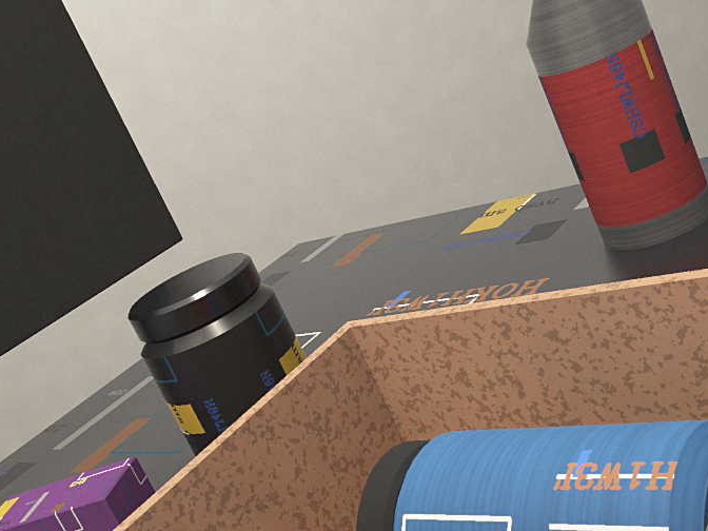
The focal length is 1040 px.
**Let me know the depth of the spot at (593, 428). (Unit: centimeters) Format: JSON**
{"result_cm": 29.1}

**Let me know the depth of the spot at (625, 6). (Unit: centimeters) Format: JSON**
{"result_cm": 54.8}

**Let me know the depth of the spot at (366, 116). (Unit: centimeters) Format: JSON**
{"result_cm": 275.8}

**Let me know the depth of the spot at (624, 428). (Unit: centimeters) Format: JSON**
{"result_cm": 28.3}

